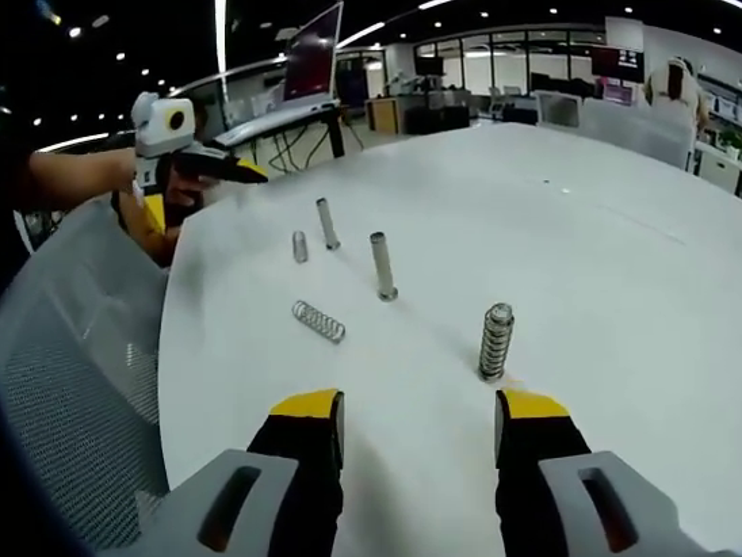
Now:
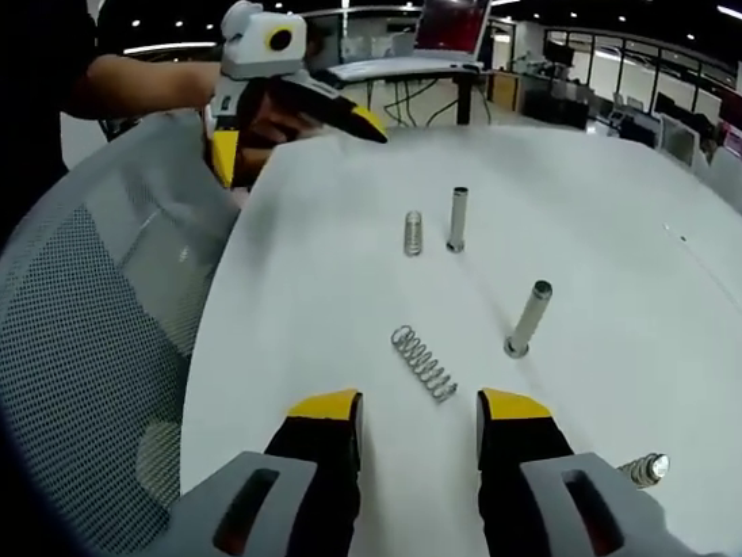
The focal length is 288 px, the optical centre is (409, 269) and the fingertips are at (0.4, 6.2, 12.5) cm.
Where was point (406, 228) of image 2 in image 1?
[294, 244]
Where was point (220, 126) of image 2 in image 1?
[147, 194]
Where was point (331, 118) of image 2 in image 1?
[223, 174]
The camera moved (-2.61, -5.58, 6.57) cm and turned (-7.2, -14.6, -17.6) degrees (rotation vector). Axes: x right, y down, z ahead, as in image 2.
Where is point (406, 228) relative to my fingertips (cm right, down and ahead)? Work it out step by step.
Match in image 1: (294, 244)
Lens distortion: too large to triangulate
Depth by eye ≈ 26.5 cm
Right of the camera = (x − centre x) × depth / focal length = (406 − 409) × 26.5 / 288 = -0.3 cm
Down from the camera = (y − centre y) × depth / focal length = (228 − 269) × 26.5 / 288 = -3.8 cm
Offset = (right, down, depth) − fingertips = (-0.3, -3.8, 26.5) − (0.4, 6.2, 12.5) = (-0.7, -10.0, 14.0) cm
Is that point where the fingertips would close? no
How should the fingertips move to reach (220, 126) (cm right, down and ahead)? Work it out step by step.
Match in image 1: (147, 194)
Lens distortion: too large to triangulate
Depth by eye ≈ 16.1 cm
Right of the camera ≈ -14.1 cm
Down from the camera ≈ -10.6 cm
Offset = (right, down, depth) − fingertips = (-14.1, -10.6, 16.1) − (0.4, 6.2, 12.5) = (-14.5, -16.8, 3.6) cm
Is that point where the fingertips would close? no
